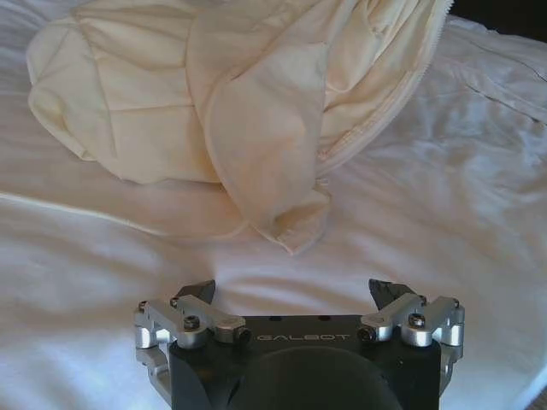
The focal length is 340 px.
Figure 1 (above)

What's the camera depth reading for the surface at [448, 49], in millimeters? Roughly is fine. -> Around 849 mm.
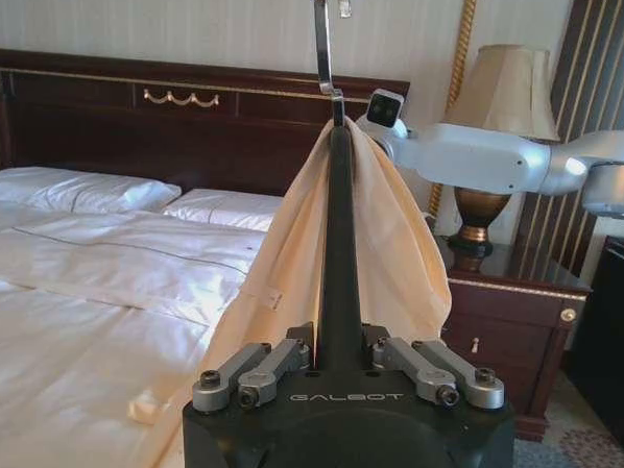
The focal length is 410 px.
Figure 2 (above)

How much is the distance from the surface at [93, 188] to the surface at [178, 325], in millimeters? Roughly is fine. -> About 1133 mm apart.
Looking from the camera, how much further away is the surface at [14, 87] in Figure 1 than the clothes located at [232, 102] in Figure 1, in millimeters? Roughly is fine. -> The surface at [14, 87] in Figure 1 sits 56 mm further back.
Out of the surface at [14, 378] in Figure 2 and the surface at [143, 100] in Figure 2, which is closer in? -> The surface at [14, 378] in Figure 2 is nearer.
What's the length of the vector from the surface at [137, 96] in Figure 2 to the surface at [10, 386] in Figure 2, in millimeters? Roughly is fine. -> Estimated: 1534 mm.
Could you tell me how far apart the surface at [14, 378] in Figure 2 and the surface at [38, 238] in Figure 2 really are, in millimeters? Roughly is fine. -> 538 mm
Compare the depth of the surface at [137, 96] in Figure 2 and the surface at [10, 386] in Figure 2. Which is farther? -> The surface at [137, 96] in Figure 2 sits farther back.
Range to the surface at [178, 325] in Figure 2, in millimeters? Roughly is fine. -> The surface at [178, 325] in Figure 2 sits about 812 mm away.
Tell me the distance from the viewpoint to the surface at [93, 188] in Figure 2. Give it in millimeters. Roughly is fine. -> It's about 1676 mm away.
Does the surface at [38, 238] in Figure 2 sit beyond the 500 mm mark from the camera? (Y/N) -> Y
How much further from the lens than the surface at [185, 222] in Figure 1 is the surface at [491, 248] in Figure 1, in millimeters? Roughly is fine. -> By about 77 mm.
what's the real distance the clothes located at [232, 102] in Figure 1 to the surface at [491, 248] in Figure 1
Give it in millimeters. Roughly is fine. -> They're about 277 mm apart.
